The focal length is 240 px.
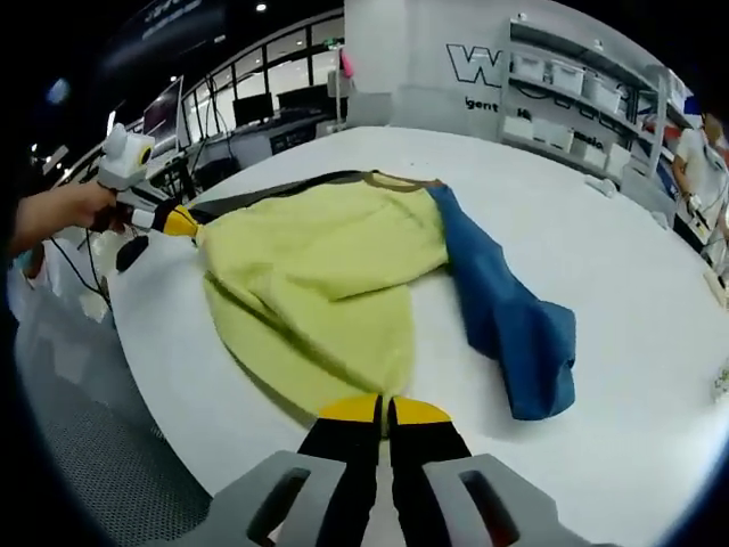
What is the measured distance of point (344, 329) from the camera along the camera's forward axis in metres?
0.166

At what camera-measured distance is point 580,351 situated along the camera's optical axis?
153 mm

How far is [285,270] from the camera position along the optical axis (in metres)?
0.202

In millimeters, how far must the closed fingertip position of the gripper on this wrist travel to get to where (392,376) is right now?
11

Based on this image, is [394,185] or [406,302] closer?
[406,302]

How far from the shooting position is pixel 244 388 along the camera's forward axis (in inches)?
5.76

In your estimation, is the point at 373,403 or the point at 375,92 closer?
the point at 373,403

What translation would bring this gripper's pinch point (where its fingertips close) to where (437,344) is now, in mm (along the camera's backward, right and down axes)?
(-45, 33, -11)

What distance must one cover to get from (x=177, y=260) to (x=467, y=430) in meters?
0.410

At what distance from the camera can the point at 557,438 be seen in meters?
0.107

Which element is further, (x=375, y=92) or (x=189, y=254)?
(x=375, y=92)

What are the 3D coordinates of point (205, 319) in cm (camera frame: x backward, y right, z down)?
(-19.2, -17.1, 3.4)

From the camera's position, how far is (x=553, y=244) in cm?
26.6

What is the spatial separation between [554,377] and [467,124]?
163.3 cm

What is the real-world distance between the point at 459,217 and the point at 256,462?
0.296m

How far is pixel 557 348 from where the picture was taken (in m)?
0.118

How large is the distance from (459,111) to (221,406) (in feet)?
5.659

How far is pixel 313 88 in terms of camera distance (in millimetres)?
2514

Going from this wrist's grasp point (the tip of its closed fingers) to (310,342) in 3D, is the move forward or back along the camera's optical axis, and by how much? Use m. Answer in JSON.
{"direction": "forward", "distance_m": 0.025}

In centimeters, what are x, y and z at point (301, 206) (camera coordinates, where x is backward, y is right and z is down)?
(-32.3, -11.1, -11.3)

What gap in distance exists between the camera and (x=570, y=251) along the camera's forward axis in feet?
0.842

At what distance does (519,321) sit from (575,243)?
25.3cm

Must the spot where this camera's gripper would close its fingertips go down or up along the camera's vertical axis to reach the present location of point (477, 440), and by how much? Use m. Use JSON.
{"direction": "down", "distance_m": 0.042}

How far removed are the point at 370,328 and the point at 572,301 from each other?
0.694 feet

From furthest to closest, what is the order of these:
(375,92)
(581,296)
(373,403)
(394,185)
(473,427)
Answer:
(375,92), (394,185), (581,296), (473,427), (373,403)

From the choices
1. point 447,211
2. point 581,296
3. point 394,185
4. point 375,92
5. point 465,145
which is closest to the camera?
point 581,296

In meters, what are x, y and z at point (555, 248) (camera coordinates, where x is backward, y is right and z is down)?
(-0.258, 0.237, -0.048)
